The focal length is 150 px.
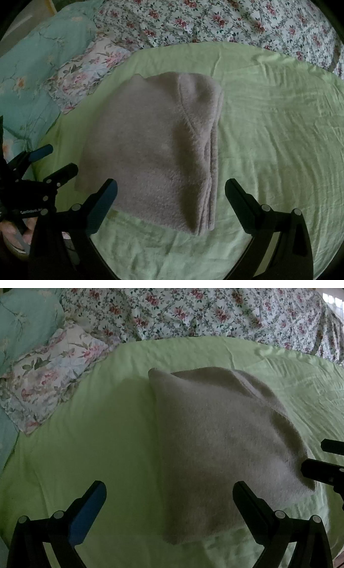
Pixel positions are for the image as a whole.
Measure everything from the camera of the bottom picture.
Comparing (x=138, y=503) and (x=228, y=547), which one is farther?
(x=138, y=503)

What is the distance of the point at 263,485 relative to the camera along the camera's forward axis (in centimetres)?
14.9

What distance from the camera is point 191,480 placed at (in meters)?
0.147

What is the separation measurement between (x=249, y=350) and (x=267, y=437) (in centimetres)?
40.0

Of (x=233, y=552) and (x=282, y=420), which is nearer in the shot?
(x=233, y=552)

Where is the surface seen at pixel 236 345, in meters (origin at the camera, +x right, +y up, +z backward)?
(0.220, 0.287, -0.443)

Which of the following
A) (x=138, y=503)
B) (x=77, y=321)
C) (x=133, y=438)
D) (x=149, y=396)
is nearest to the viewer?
(x=138, y=503)

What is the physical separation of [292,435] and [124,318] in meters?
0.589

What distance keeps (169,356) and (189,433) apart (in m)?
0.323

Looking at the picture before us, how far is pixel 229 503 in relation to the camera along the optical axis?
0.459 ft

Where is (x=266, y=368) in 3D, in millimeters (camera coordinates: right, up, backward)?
(289, 188, -384)

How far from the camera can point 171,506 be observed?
142 mm

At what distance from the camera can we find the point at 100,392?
1.173ft

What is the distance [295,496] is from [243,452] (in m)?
0.104

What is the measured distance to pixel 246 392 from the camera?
24.2 cm

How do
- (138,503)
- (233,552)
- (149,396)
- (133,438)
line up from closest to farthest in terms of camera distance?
1. (233,552)
2. (138,503)
3. (133,438)
4. (149,396)

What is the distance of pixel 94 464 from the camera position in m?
0.234

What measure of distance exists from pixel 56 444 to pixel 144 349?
1.238 feet

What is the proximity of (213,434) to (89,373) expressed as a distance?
1.385 feet

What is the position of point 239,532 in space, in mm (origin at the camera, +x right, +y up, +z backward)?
(88, -131, -149)

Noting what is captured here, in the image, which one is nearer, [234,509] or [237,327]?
[234,509]

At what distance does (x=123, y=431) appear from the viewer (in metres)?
0.275

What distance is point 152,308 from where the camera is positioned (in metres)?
0.394
